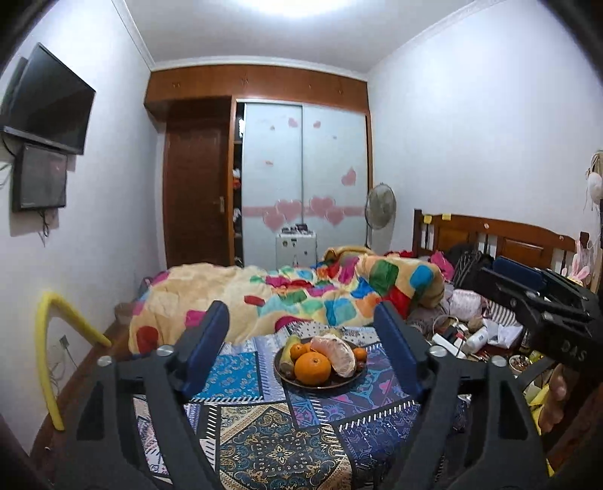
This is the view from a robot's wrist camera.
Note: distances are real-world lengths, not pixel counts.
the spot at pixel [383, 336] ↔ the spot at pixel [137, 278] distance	2.47 m
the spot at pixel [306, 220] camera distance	2.37 m
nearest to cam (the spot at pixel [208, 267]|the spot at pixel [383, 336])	the spot at pixel [383, 336]
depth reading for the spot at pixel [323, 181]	2.36 m
